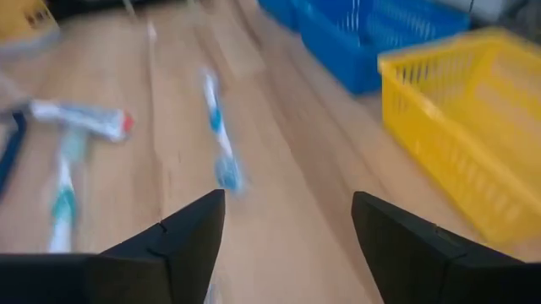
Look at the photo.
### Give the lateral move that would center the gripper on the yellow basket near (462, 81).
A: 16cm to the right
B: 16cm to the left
A

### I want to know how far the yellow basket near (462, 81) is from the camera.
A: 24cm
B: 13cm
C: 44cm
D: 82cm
A

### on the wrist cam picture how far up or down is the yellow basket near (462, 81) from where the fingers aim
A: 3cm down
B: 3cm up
B

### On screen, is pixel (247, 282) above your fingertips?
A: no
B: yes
A

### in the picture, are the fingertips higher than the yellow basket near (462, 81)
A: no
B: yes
A

